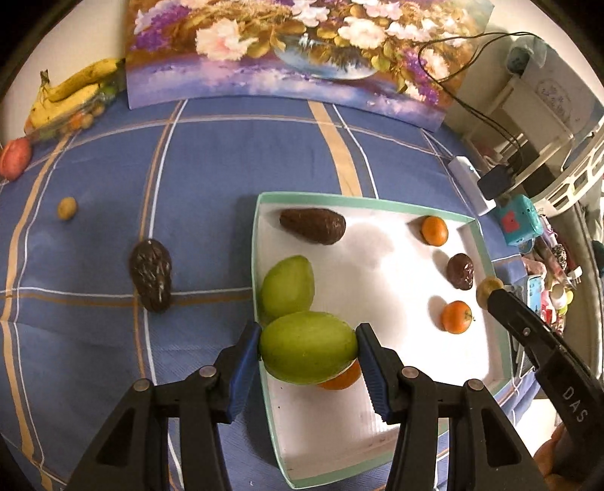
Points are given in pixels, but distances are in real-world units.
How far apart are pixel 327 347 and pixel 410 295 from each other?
0.500ft

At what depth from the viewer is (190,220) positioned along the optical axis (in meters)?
0.19

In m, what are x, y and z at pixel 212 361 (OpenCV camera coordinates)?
(-0.069, 0.072, 0.153)

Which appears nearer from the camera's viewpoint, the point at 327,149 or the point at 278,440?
the point at 278,440

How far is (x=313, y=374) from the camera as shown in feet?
0.32

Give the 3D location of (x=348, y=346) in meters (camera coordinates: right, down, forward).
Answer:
(0.020, 0.037, 0.101)

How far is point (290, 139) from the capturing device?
24.9 centimetres

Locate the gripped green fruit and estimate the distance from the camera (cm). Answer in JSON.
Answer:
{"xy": [307, 352], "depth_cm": 9.6}

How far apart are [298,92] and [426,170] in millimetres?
236

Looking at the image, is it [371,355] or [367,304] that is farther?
[367,304]

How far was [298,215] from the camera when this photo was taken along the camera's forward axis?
19.0 cm

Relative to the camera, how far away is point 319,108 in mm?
300

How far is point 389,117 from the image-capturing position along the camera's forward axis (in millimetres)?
354

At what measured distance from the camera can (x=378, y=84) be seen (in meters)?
0.29

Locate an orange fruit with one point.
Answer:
[341,379]

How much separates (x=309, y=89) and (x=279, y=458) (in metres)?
0.44

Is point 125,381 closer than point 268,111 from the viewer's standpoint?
Yes

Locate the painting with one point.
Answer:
(286, 49)

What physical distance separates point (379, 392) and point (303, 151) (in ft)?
0.82

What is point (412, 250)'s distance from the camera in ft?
0.78
